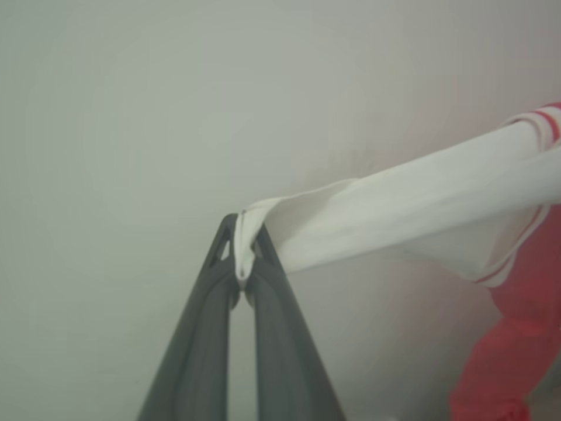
Looking through the camera, point x=198, y=60 is about 0.257 m away.
As far as I can tell, point x=412, y=55 is 0.296 m from the camera.
Point x=231, y=143 lies at roughly 0.285 m from the camera.
In this image, the depth of point x=110, y=242 is roughly 0.291 m.
Point x=263, y=114 lies at a distance from point x=100, y=191 of about 0.182 m.
